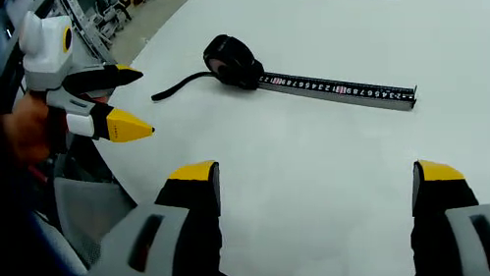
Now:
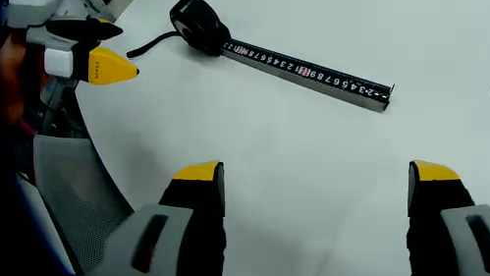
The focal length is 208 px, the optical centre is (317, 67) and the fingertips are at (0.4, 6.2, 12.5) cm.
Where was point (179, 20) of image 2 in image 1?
[215, 58]
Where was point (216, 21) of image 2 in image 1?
[251, 57]
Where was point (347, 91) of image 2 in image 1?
[380, 99]
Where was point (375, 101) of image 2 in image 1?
[404, 102]
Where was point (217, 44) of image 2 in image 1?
[254, 78]
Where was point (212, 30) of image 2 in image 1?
[249, 66]
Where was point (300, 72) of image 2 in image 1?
[338, 90]
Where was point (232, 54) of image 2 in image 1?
[269, 85]
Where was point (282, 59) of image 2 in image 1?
[319, 83]
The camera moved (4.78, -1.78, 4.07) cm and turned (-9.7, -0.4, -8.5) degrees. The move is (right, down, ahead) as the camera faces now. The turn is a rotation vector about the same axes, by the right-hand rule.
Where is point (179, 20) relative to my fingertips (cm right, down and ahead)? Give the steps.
In image 1: (215, 58)
Lens distortion: too large to triangulate
Estimated depth ≈ 23.4 cm
Right of the camera ≈ -18.9 cm
Down from the camera ≈ -6.5 cm
Offset = (right, down, depth) − fingertips = (-18.9, -6.5, 23.4) − (0.4, 6.2, 12.5) = (-19.3, -12.7, 10.9) cm
Between the fingers? no
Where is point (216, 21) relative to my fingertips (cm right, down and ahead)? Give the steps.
In image 1: (251, 57)
Lens distortion: too large to triangulate
Estimated depth ≈ 26.1 cm
Right of the camera ≈ -14.1 cm
Down from the camera ≈ -6.5 cm
Offset = (right, down, depth) − fingertips = (-14.1, -6.5, 26.1) − (0.4, 6.2, 12.5) = (-14.5, -12.7, 13.6) cm
Between the fingers? no
